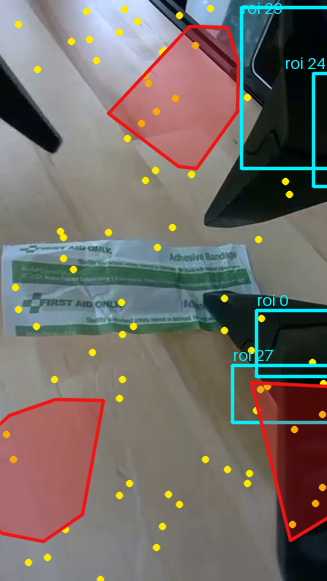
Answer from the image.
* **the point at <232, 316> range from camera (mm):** 78
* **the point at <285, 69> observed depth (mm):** 39
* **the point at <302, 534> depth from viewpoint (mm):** 34
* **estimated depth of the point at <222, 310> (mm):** 83
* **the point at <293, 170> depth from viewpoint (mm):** 65
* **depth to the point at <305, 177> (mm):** 68
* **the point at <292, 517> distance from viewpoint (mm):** 34
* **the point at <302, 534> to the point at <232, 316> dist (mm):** 48
